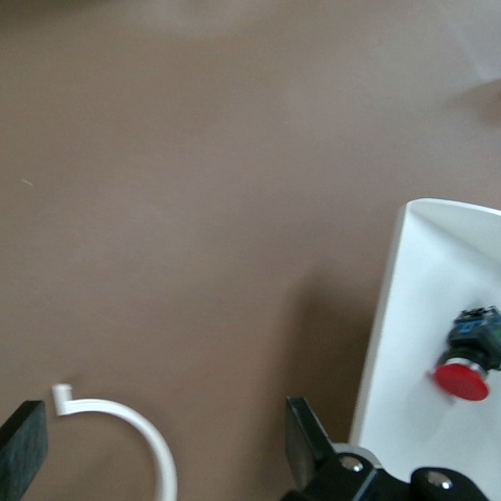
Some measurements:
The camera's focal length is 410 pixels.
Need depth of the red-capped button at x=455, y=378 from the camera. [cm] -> 33.6 cm
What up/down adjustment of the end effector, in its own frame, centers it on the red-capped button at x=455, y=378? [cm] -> down: 5.6 cm
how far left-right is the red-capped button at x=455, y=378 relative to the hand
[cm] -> right: 23.0 cm
